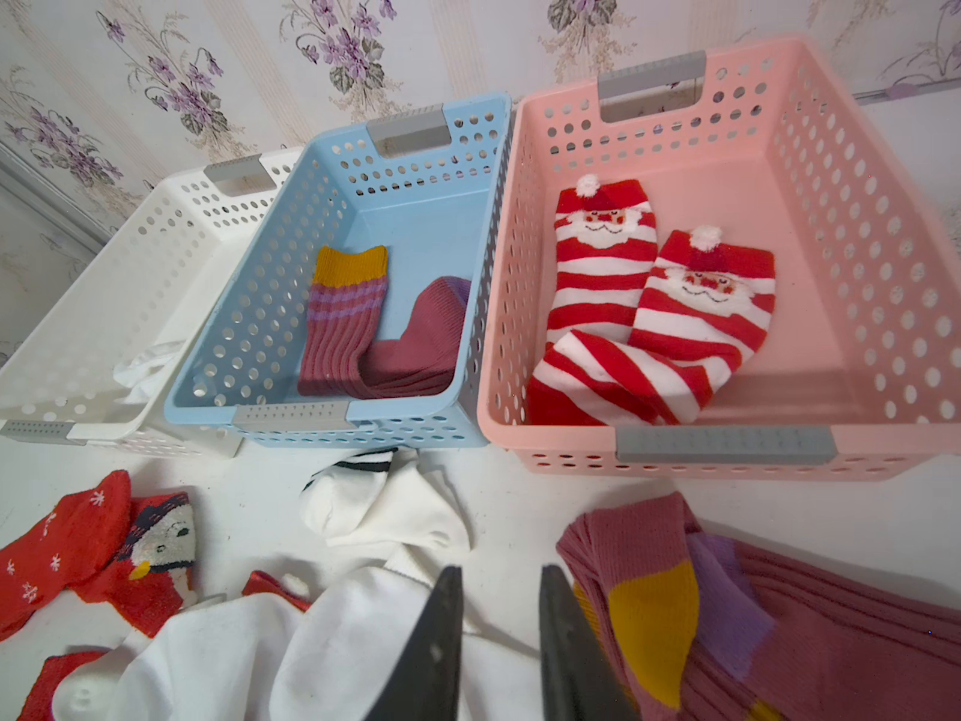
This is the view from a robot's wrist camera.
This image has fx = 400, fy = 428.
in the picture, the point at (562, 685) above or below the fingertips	Below
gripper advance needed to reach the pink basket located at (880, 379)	0.13 m
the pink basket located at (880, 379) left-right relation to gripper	Right
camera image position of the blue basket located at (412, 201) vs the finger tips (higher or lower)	Higher
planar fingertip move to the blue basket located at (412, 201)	Left by 0.09 m; up by 0.03 m
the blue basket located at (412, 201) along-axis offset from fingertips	0.41 m
